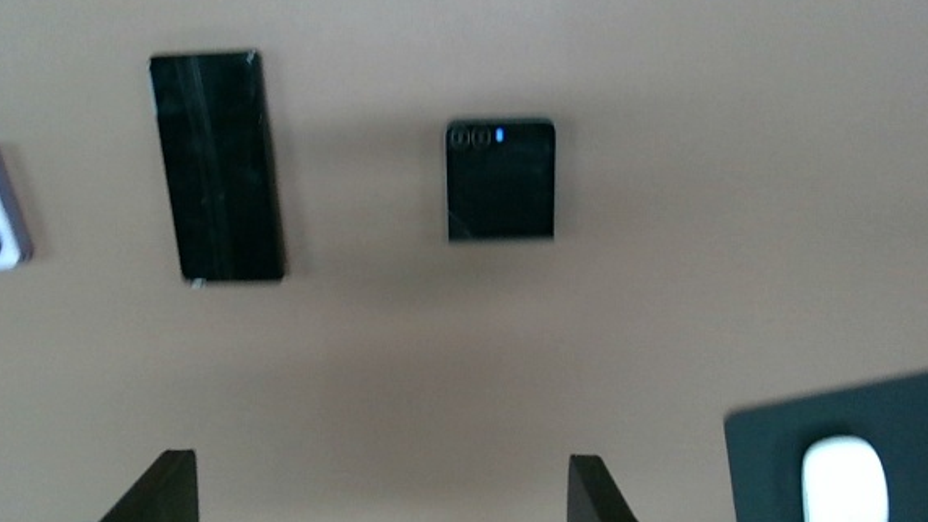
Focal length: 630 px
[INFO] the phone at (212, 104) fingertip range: 30.3 cm
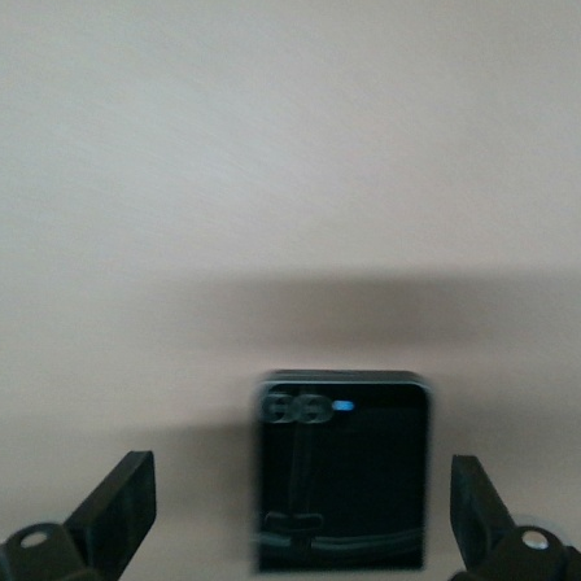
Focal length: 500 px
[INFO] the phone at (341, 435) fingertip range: 3.3 cm
